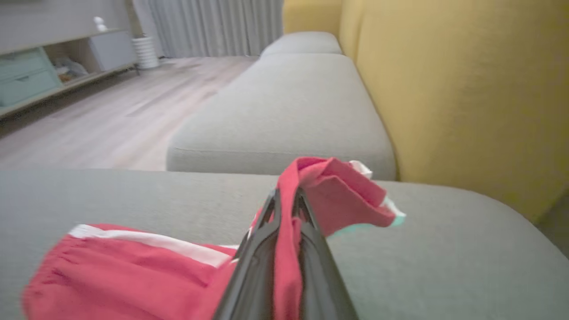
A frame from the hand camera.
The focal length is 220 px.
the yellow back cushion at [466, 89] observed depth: 33.2 centimetres.
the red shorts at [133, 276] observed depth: 16.8 centimetres.
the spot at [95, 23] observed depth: 227.4 centimetres.
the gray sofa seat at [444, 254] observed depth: 23.3 centimetres.
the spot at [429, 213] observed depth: 28.6 centimetres.
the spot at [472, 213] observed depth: 28.9 centimetres.
